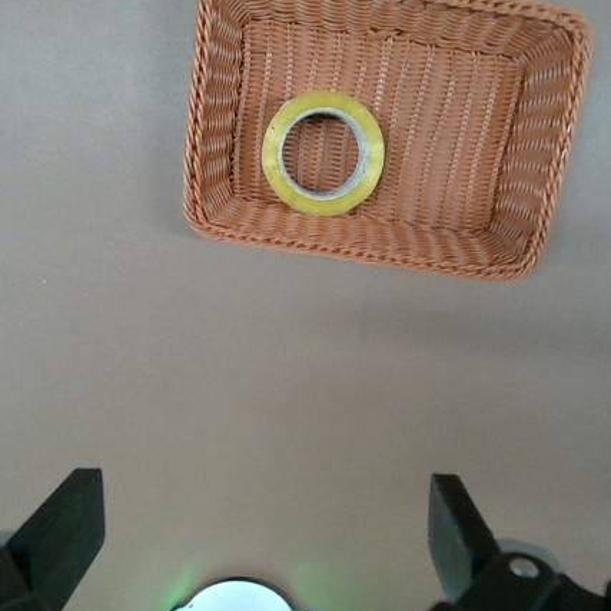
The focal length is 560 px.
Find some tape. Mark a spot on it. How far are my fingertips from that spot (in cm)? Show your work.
Where the fingertips would meet: at (267, 503), depth: about 16.4 cm
Tape: at (331, 202), depth: about 55.3 cm
Ahead = object depth - fingertip depth = 55.3 - 16.4 = 38.9 cm
Right of the fingertips: about 3.9 cm
Down from the fingertips: about -15.3 cm
Distance = sqrt(ahead^2 + right^2 + down^2) = sqrt(38.9^2 + 3.9^2 + (-15.3)^2) = 42.0 cm
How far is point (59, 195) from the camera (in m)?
0.572
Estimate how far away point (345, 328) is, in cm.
61.4
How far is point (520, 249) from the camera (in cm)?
53.2
